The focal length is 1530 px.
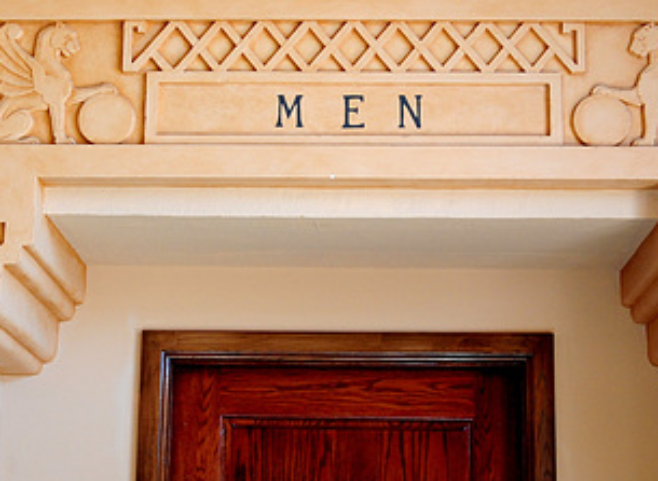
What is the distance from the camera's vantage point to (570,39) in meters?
3.63

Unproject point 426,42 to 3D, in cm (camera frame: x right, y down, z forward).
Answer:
(23, -47, 362)

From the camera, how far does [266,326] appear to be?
4134mm

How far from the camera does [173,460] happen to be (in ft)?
13.5

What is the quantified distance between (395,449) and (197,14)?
131 cm

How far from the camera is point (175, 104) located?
360cm

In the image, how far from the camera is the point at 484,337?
4127 mm

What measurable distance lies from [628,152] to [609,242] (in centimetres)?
38

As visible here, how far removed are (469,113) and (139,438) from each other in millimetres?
1272

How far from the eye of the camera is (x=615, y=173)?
139 inches

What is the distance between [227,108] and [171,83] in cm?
15

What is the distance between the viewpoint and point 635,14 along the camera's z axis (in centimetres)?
362

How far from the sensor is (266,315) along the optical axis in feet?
13.6

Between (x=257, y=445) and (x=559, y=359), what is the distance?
849 mm

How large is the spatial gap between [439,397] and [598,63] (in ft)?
3.52

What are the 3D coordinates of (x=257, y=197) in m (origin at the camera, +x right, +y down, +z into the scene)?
(-0.17, -0.10, 3.61)

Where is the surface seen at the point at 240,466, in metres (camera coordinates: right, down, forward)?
(-0.24, 0.61, 4.14)

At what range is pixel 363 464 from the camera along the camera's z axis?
4137 mm
